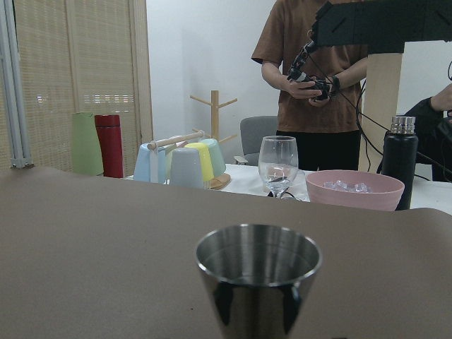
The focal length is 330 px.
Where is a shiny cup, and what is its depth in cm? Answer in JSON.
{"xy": [258, 268], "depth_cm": 14.6}
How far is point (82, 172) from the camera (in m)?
0.78
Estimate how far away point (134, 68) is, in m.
1.88
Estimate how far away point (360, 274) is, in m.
0.32
